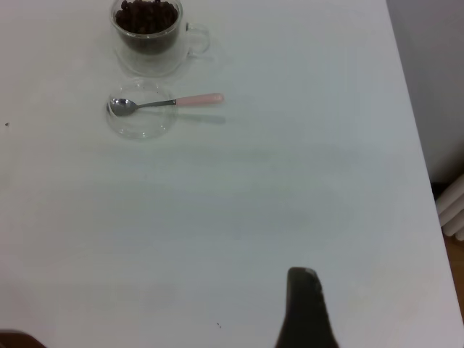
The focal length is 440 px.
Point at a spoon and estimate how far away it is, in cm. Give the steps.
Pixel: (121, 106)
Edges: (111, 108), (222, 101)
Size in the image = sqrt((222 - 111)^2 + (108 - 101)^2) = 111 px
Real size ≈ 13.7 cm
Distance = focal length * real size / size in the image = 440 * 13.7 / 111 = 54.3 cm
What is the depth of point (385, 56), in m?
0.608
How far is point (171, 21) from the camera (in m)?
0.551
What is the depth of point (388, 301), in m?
0.453
